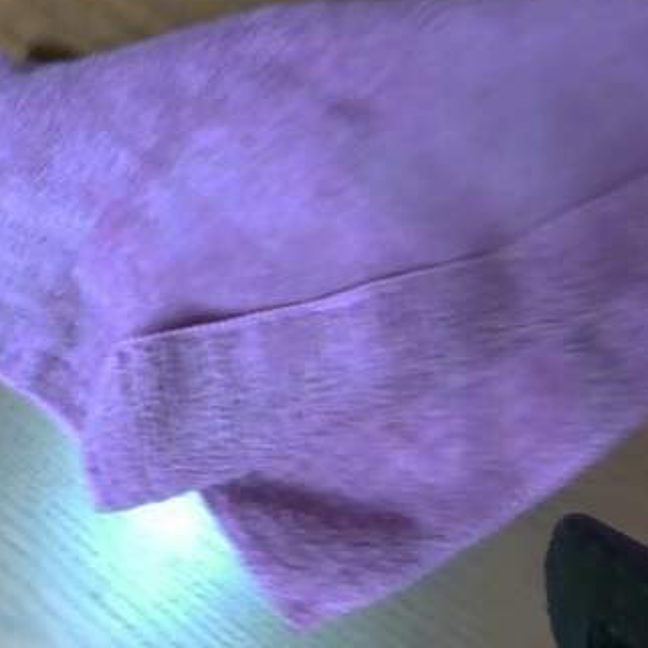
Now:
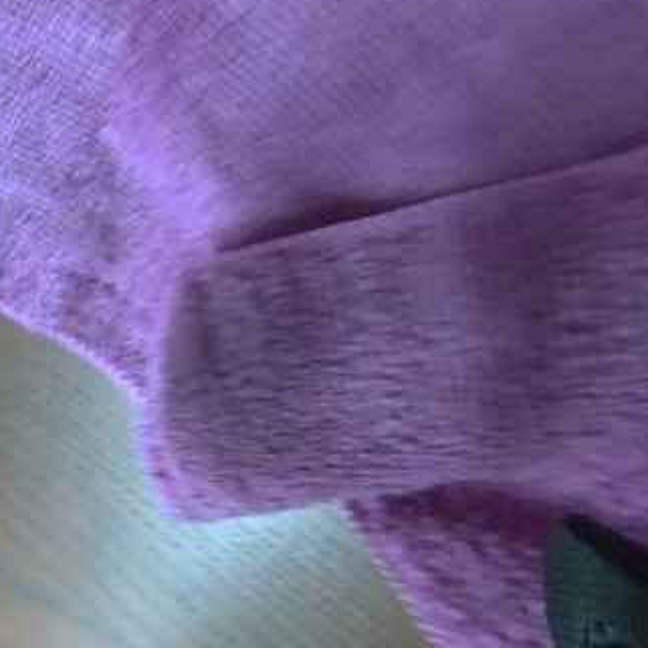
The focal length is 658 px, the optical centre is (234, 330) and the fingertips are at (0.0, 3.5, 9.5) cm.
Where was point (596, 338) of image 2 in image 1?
[319, 384]
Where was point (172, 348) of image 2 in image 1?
[106, 389]
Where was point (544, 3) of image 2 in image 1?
[297, 225]
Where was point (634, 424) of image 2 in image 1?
[339, 428]
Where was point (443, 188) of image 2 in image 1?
[253, 309]
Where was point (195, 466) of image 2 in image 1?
[114, 461]
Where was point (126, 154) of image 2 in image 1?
[86, 283]
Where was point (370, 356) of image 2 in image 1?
[213, 396]
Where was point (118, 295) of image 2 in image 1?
[71, 369]
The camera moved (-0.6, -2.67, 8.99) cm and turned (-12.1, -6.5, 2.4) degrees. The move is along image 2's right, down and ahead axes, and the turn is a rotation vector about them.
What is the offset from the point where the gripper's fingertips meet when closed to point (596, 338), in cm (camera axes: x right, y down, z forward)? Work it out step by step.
Match in image 1: (319, 384)
Lens distortion: small
Corrected for the turn = (319, 384) rotated by (12.1, 6.5, -2.4) degrees = (397, 239)
Parallax in x = 397 − 596 = -199 px
Pixels from centre = 397 − 234 = 163 px
Depth = (focal length × move right − pixels from centre × move ahead) ÷ parallax = (658 × (-0.6) − 163 × 8.99) ÷ (-199) = (-394.8 − 1465.37) ÷ (-199) = -1860.17 ÷ (-199) = 9.3 cm
Right of the camera = (x − centre x) × depth ÷ focal length = (596 − 234) × 9.3 ÷ 658 = 5.1 cm
Down from the camera = (y − centre y) × depth ÷ focal length = (338 − 330) × 9.3 ÷ 658 = 0.1 cm
From the fingertips = (right, down, depth) − fingertips = (5.1, 0.1, 9.3) − (0.0, 3.5, 9.5) = (5.1, -3.4, -0.2) cm
Would the fingertips close on that exact spot? no
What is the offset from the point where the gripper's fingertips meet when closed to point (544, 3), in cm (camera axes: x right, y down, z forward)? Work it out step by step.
Match in image 1: (297, 225)
Lens distortion: small
Corrected for the turn = (297, 225) rotated by (12.1, 6.5, -2.4) degrees = (372, 67)
Parallax in x = 372 − 544 = -172 px
Pixels from centre = 372 − 234 = 138 px
Depth = (focal length × move right − pixels from centre × move ahead) ÷ parallax = (658 × (-0.6) − 138 × 8.99) ÷ (-172) = (-394.8 − 1240.62) ÷ (-172) = -1635.42 ÷ (-172) = 9.5 cm
Right of the camera = (x − centre x) × depth ÷ focal length = (544 − 234) × 9.5 ÷ 658 = 4.5 cm
Down from the camera = (y − centre y) × depth ÷ focal length = (3 − 330) × 9.5 ÷ 658 = -4.7 cm
From the fingertips = (right, down, depth) − fingertips = (4.5, -4.7, 9.5) − (0.0, 3.5, 9.5) = (4.5, -8.2, 0.0) cm
Would the fingertips close on that exact spot? no
